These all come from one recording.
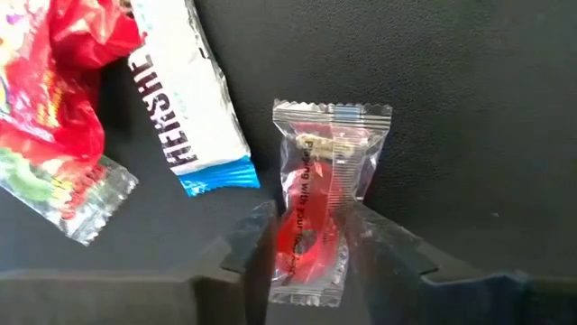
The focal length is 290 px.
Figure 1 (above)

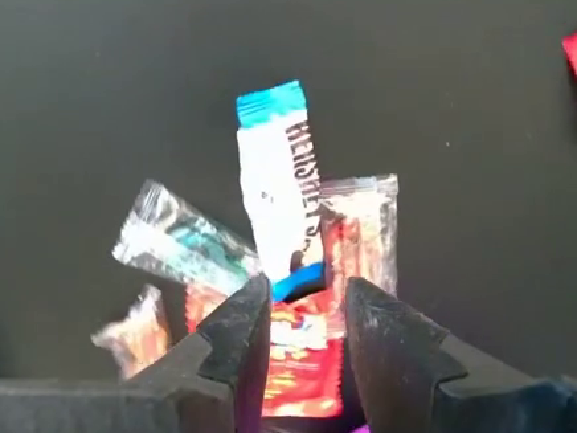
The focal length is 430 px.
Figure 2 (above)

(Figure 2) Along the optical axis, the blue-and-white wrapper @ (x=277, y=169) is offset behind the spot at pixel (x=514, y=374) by 0.119 m.
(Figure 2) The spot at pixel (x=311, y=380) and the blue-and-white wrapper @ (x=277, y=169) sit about 0.117 m from each other.
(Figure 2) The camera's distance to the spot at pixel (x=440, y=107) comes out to 0.196 m.
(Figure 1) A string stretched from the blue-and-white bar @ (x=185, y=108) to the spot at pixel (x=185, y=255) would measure 0.058 m.
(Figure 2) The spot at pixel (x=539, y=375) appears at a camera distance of 0.256 m.
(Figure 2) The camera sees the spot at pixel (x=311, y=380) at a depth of 0.227 m.
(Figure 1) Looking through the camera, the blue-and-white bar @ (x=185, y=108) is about 0.085 m away.
